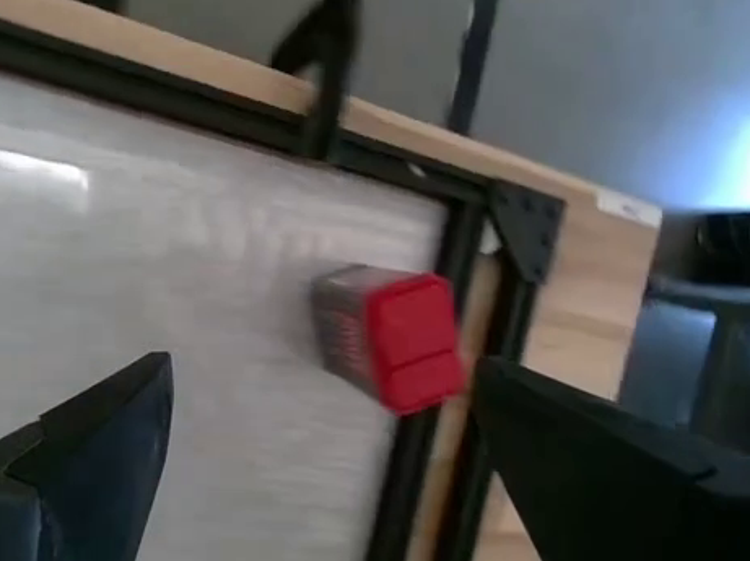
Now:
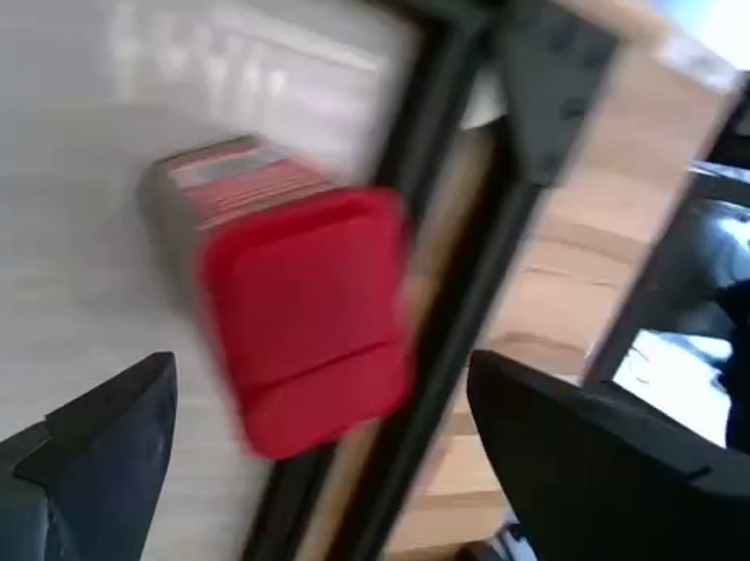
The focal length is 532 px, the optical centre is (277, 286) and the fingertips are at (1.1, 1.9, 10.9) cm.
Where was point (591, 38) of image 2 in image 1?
[544, 201]
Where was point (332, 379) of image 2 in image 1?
[428, 359]
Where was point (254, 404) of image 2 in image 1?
[390, 376]
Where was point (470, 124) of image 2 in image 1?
[484, 251]
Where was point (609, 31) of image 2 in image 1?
[555, 197]
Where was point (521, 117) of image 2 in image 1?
[511, 246]
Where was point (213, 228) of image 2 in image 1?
[366, 291]
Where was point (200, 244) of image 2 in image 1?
[365, 300]
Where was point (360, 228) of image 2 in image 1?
[435, 290]
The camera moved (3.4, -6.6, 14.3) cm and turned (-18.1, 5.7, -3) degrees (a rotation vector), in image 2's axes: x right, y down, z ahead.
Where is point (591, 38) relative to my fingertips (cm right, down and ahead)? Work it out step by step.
In image 1: (544, 201)
Lens distortion: small
With the camera's turn undone = (544, 201) rotated by (18.1, -5.7, 3) degrees = (512, 36)
Disparity in x = 512 - 591 = -79 px
Pixels from centre = 512 - 277 = 235 px
Depth = (focal length * move right - pixels from centre * move ahead) / disparity = (532 * 3.4 - 235 * 14.3) / (-79) = (1808.8 - 3360.5) / (-79) = -1551.7 / (-79) = 19.6 cm
Right of the camera: about 11.7 cm
Down from the camera: about -9.3 cm
From the fingertips = (right, down, depth) - fingertips = (11.7, -9.3, 19.6) - (1.1, 1.9, 10.9) = (10.6, -11.2, 8.7) cm
Between the fingers? no
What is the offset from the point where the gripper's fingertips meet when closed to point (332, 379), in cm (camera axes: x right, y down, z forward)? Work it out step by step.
In image 1: (428, 359)
Lens distortion: small
With the camera's turn undone = (428, 359) rotated by (18.1, -5.7, 3) degrees = (373, 196)
Disparity in y = 196 - 379 = -183 px
Pixels from centre = 196 - 286 = -90 px
Depth = (focal length * move down - pixels from centre * move ahead) / disparity = (532 * (-6.6) - (-90) * 14.3) / (-183) = (-3511.2 - (-1287)) / (-183) = -2224.2 / (-183) = 12.2 cm
Right of the camera = (x - centre x) * depth / focal length = (332 - 277) * 12.2 / 532 = 1.3 cm
Down from the camera = (y - centre y) * depth / focal length = (379 - 286) * 12.2 / 532 = 2.1 cm
From the fingertips = (right, down, depth) - fingertips = (1.3, 2.1, 12.2) - (1.1, 1.9, 10.9) = (0.2, 0.2, 1.3) cm
Between the fingers? maybe
